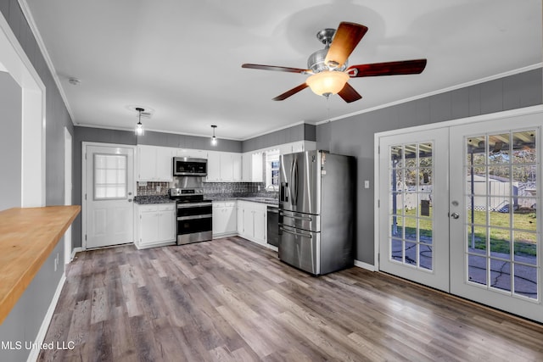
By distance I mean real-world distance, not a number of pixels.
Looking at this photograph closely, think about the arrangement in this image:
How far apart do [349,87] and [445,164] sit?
76.0 inches

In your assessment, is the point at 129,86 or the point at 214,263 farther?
the point at 214,263

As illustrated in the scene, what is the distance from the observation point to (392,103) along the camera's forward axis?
3.64 meters

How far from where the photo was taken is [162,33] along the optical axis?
1999 millimetres

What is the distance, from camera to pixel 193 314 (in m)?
2.65

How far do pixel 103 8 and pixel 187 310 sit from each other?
2687mm

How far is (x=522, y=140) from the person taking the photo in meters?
2.63

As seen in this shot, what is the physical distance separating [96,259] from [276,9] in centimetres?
470

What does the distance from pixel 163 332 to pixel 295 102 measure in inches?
121

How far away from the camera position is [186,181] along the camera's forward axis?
19.7 feet

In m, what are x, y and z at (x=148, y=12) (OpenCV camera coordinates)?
(-0.83, -1.14, 1.77)

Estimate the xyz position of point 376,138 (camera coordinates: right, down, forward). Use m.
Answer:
(1.54, -0.62, 3.85)

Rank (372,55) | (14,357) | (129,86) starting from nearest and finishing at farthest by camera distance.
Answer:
(14,357) < (372,55) < (129,86)

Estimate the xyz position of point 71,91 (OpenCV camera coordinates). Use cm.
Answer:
(-248, -111, 324)

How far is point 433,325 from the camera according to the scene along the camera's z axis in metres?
2.45

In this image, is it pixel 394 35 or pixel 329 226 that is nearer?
pixel 394 35

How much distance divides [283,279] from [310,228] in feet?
2.61

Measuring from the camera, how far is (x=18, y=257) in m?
0.80

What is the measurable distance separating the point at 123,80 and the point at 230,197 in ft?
13.5

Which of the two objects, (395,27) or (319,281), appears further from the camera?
(319,281)

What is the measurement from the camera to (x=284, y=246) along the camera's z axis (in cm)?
421

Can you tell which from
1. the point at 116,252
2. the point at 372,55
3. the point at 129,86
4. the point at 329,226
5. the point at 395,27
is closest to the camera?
the point at 395,27

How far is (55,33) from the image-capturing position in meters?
2.00
